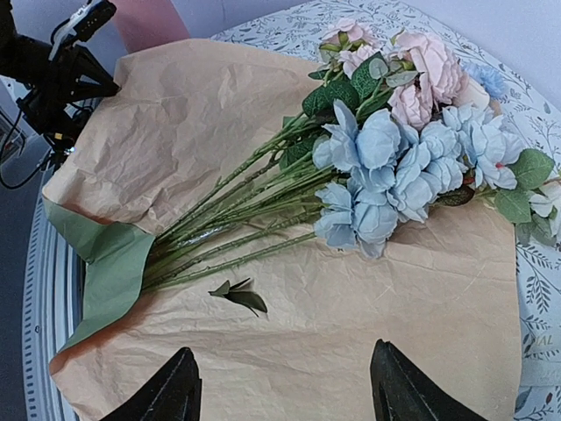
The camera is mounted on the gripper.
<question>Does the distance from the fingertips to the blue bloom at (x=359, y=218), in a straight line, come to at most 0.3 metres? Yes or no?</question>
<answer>Yes</answer>
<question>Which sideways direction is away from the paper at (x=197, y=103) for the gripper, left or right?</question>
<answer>Right</answer>
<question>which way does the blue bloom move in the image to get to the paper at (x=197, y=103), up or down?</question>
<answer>Up</answer>
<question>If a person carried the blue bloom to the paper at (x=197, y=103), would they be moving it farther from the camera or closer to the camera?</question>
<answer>Farther</answer>
